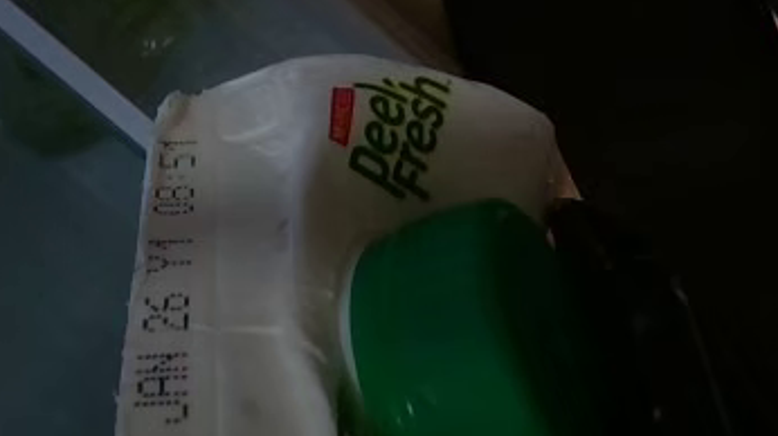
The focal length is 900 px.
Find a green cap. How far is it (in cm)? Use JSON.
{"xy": [468, 344], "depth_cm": 6.9}
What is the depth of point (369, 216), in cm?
8.4
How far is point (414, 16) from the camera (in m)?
0.571
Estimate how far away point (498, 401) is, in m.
0.067
